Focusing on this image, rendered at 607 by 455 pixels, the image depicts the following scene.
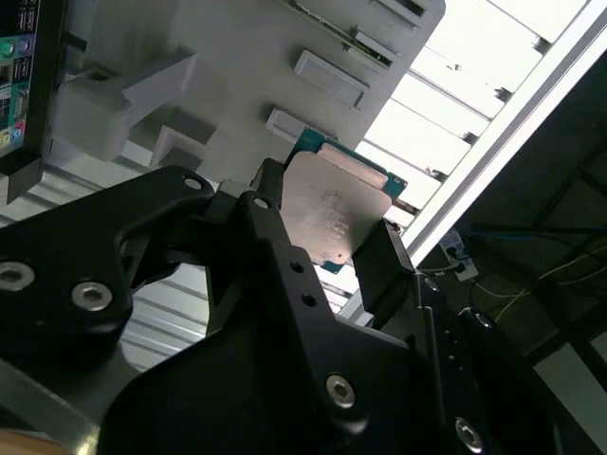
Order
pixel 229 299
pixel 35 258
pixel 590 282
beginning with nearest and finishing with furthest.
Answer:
pixel 35 258 → pixel 229 299 → pixel 590 282

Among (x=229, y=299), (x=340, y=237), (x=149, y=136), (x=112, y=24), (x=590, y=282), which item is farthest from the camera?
(x=590, y=282)

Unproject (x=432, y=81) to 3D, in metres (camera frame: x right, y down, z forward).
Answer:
(0.102, -0.112, 0.289)

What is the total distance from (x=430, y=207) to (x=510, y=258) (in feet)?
3.89

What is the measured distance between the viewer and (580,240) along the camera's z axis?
4.246 feet

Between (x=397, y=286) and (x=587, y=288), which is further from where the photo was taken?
(x=587, y=288)

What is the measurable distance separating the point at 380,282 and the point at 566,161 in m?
1.30

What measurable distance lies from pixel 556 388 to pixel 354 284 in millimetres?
1639

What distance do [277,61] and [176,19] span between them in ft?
0.25

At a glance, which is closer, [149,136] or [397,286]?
[397,286]

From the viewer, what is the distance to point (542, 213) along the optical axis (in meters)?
1.22

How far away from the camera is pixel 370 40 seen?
0.25 meters

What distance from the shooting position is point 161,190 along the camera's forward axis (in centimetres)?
9.5

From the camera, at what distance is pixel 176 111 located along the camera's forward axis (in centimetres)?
30.1

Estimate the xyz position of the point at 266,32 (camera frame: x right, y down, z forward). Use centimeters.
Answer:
(-2.5, -13.9, 26.8)

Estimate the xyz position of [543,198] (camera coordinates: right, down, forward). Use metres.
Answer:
(0.787, -0.088, 1.210)

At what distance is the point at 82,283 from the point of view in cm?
6.2

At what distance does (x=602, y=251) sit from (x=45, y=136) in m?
1.65

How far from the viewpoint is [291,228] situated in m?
0.15

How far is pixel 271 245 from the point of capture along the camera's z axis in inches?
3.47

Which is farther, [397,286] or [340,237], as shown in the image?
[340,237]

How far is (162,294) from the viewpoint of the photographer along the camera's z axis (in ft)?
1.36

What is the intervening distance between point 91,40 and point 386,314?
0.29 m
